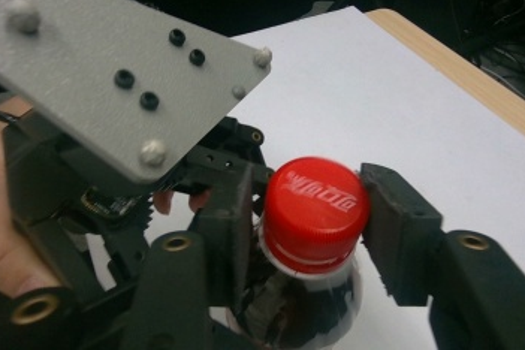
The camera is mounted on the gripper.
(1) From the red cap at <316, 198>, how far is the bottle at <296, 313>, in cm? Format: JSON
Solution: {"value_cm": 4.6}
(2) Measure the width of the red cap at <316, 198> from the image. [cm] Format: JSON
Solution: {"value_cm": 3.2}
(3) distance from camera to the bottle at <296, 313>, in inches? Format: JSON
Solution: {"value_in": 4.8}
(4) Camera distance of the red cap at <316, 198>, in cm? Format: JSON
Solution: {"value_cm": 10.7}
